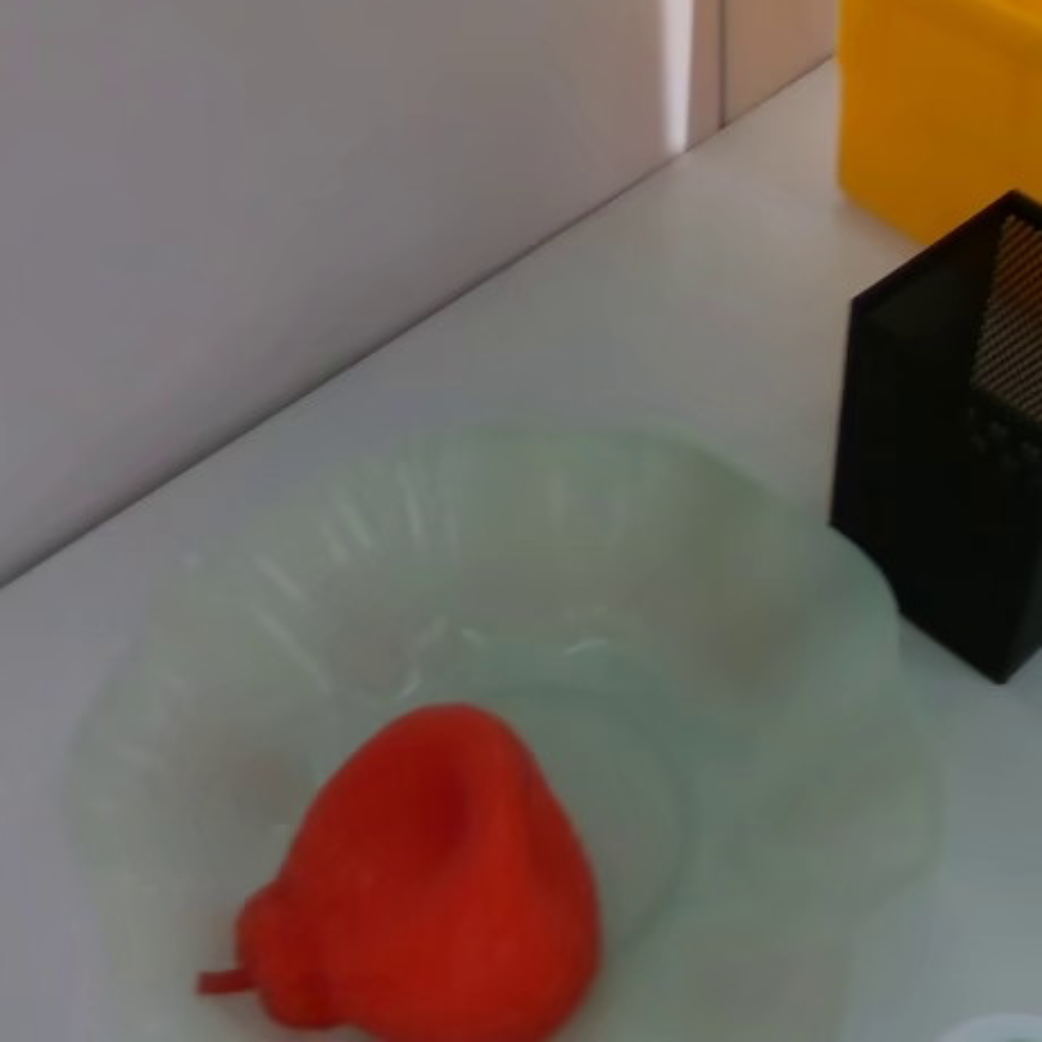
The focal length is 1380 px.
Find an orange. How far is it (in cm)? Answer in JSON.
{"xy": [420, 904], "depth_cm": 30.7}
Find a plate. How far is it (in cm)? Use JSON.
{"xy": [827, 678], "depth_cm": 37.8}
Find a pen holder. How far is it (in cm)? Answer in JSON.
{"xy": [1020, 467], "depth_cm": 35.1}
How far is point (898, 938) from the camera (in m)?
0.354
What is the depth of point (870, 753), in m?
0.357
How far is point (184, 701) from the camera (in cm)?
37.4
